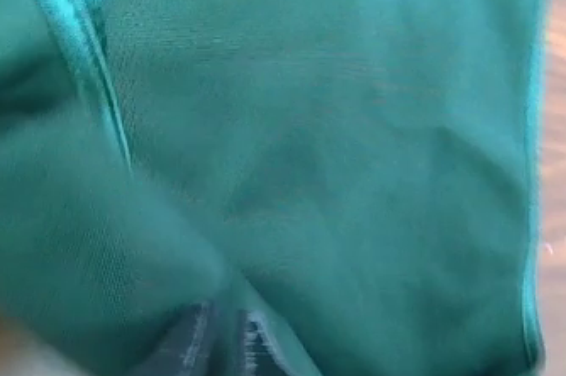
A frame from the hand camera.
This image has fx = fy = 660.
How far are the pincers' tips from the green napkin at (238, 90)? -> The green napkin at (238, 90) is 0.055 meters away.
